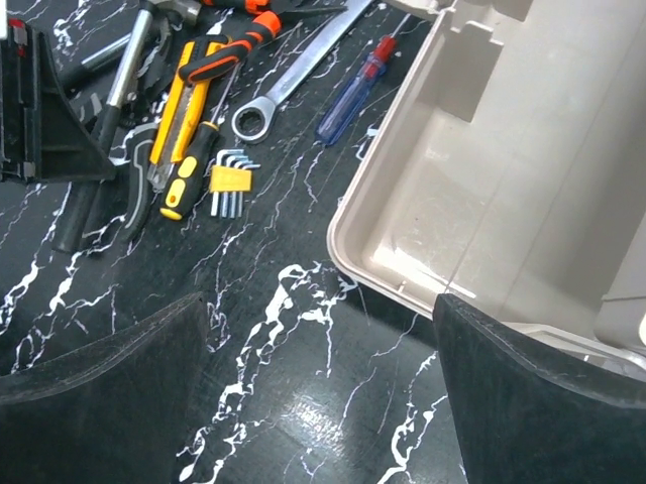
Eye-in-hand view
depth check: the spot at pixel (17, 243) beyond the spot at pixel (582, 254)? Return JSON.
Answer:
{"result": true}
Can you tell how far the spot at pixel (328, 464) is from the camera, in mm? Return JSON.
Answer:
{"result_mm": 323}
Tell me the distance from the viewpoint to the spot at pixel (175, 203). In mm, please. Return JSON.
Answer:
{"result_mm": 342}
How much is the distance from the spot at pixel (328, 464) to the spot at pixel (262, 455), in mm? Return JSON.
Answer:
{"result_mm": 50}
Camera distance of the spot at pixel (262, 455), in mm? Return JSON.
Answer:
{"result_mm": 329}
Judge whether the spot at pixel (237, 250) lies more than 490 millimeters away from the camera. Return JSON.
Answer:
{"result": false}
